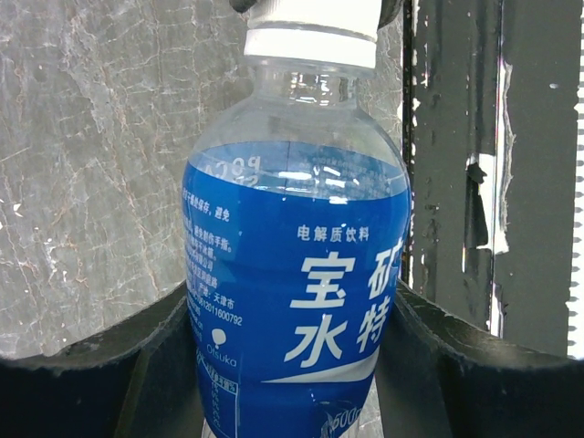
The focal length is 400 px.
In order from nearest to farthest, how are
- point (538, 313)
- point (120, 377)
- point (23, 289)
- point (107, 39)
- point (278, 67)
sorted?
point (120, 377) → point (278, 67) → point (538, 313) → point (107, 39) → point (23, 289)

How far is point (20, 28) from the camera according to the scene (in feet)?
1.100

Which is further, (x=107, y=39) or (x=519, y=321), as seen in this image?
(x=107, y=39)

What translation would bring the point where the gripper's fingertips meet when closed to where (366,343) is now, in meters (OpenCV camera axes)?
(0.016, 0.010, -0.059)

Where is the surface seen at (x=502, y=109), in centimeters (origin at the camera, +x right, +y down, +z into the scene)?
(15.0, -7.8, 27.7)

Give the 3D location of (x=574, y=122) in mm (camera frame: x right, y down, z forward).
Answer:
(198, -67, 270)

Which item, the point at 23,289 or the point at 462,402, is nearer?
the point at 462,402

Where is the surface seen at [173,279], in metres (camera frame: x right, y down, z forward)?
(-0.098, 0.050, 0.330)

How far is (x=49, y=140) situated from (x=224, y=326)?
33.1 cm

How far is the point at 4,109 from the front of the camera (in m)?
0.344

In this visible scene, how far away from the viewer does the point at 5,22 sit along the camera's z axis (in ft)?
1.106

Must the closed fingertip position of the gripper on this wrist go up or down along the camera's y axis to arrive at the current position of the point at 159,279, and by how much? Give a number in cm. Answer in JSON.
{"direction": "down", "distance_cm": 3.2}

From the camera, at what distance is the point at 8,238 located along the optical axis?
35.2 cm

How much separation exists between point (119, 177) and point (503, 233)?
0.997 feet

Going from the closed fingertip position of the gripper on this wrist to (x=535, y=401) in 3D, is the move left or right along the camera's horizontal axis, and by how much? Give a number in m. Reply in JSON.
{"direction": "right", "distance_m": 0.029}

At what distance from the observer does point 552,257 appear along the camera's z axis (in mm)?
278

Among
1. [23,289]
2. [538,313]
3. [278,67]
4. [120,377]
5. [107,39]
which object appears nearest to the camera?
[120,377]

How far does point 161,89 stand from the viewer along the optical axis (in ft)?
1.047

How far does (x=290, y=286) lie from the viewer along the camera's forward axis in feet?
0.256

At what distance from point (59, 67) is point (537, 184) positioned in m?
0.388

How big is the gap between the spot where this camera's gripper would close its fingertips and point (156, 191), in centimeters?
21.4

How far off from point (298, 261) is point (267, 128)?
0.029m

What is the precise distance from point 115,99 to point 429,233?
0.273 metres

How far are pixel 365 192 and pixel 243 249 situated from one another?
0.088 ft

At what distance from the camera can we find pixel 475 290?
290 millimetres

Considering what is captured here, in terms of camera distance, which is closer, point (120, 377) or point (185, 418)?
point (120, 377)

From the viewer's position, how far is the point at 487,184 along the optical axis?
283 mm
